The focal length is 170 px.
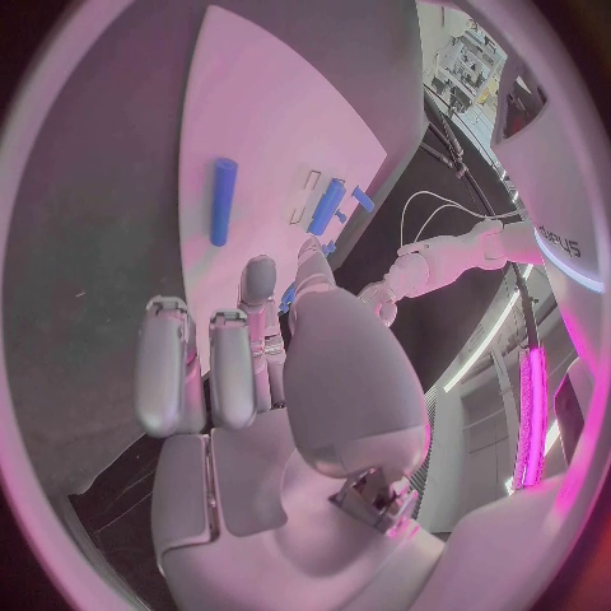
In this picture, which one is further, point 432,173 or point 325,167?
point 432,173

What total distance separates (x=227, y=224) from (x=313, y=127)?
10.4 centimetres

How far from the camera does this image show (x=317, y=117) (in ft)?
0.378

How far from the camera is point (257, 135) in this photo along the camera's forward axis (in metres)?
0.094

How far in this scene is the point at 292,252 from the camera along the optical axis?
26.9 centimetres

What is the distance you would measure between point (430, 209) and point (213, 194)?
0.819 meters

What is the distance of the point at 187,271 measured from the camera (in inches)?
4.93

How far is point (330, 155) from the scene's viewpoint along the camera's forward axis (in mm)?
167

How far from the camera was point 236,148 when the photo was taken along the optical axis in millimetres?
89

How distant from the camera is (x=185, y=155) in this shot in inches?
2.70

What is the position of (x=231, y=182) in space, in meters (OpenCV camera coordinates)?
(-0.041, -0.059, 0.089)

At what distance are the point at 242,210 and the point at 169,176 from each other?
67mm

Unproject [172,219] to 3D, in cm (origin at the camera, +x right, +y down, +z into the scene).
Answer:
(-8.4, -4.6, 9.1)

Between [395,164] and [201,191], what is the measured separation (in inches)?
20.95

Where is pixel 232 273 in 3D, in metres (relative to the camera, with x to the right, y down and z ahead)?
(-0.074, -0.028, 0.181)

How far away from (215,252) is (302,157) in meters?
0.108

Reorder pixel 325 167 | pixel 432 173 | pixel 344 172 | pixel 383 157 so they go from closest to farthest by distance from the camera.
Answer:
pixel 325 167 → pixel 344 172 → pixel 383 157 → pixel 432 173

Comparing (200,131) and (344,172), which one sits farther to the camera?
(344,172)

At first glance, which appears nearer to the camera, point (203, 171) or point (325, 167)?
point (203, 171)

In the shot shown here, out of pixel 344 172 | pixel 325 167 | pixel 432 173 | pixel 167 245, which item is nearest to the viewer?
pixel 167 245

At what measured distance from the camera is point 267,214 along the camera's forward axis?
0.537 feet

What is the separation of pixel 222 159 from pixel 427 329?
1213mm

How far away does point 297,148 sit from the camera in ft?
0.419
